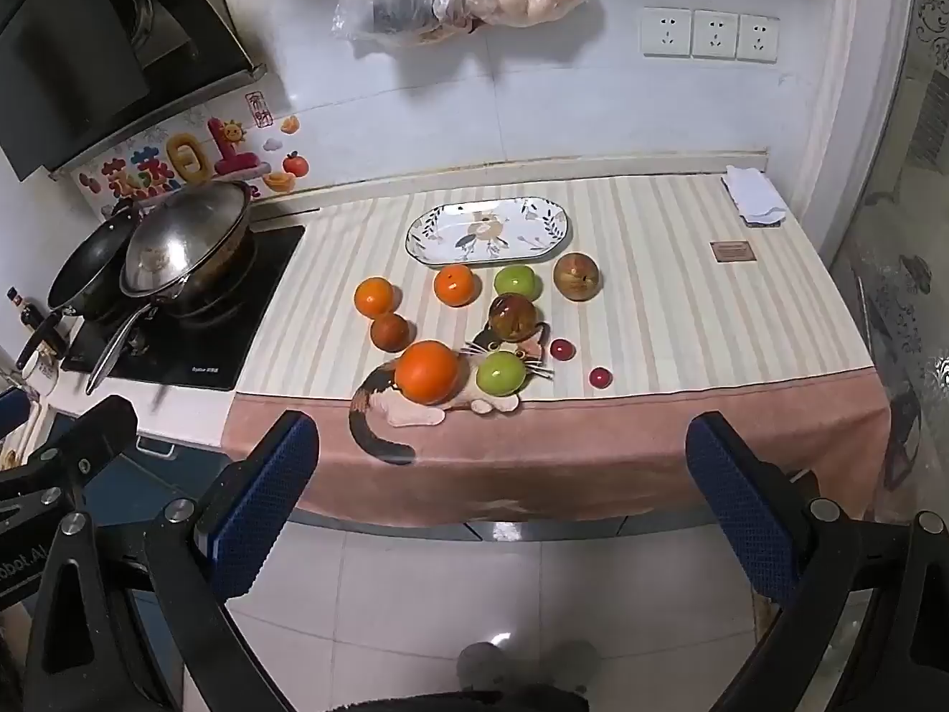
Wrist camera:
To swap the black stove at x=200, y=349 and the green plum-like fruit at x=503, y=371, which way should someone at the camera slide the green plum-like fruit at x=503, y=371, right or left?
Left.
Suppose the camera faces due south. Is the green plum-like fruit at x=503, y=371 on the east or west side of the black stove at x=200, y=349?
West.
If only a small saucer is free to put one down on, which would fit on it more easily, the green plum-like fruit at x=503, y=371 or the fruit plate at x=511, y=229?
The green plum-like fruit.
